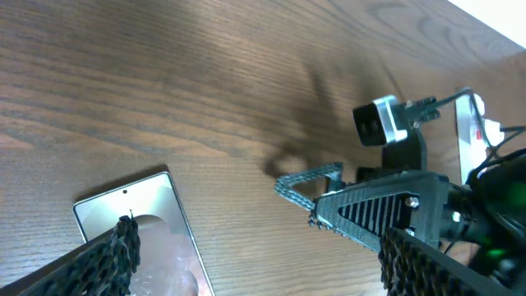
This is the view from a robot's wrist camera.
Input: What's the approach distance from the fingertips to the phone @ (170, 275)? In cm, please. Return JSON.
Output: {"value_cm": 9.3}
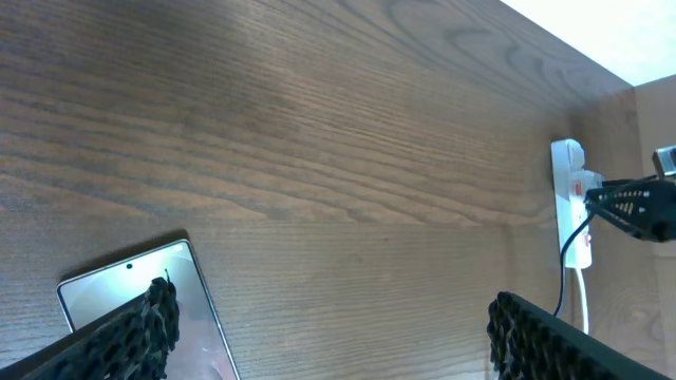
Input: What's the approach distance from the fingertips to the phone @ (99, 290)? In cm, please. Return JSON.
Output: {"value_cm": 8.9}
